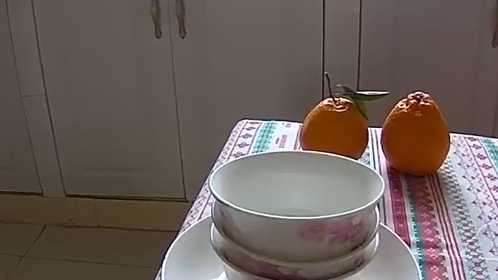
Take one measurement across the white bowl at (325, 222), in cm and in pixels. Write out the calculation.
Real size ≈ 9.4 cm
Edge pixels: (213, 206), (376, 206)
Size in the image = 376 - 213 = 163 px
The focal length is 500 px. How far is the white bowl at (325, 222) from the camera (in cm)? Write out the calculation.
Distance = focal length · real size / size in the image = 500 · 9.4 / 163 = 28.8 cm
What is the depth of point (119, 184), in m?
1.423
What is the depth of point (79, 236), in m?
1.476
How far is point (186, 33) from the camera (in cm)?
118.7
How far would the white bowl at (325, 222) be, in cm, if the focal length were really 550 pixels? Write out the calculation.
Distance = focal length · real size / size in the image = 550 · 9.4 / 163 = 31.7 cm
